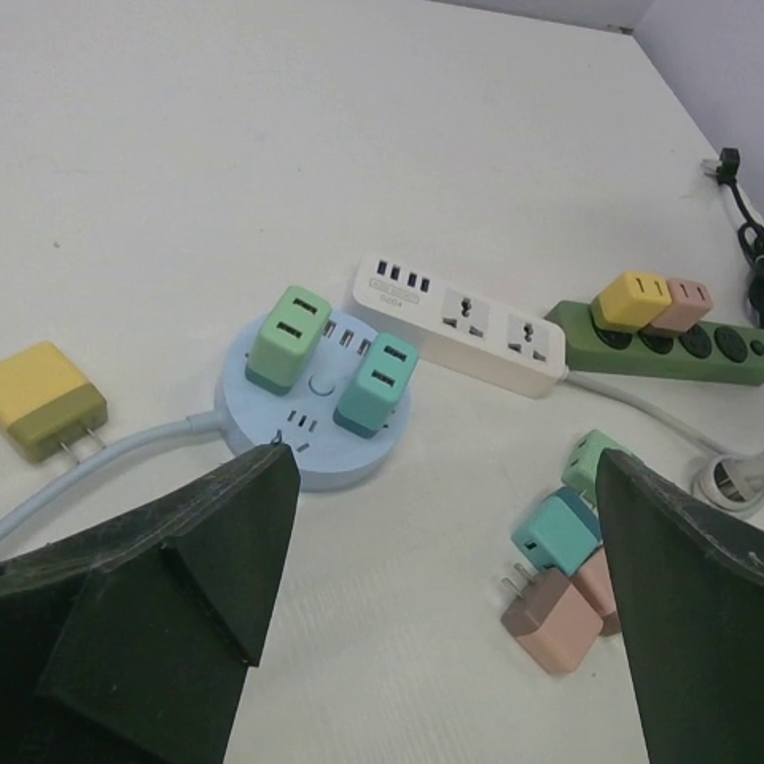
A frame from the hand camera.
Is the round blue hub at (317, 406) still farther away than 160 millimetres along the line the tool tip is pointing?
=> no
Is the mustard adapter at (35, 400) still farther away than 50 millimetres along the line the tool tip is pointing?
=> yes
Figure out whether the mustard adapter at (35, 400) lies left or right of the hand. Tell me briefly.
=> Relative to my fingers, the mustard adapter at (35, 400) is on my left.
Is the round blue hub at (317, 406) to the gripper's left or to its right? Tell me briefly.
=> To center on the round blue hub at (317, 406), the arm must translate left.
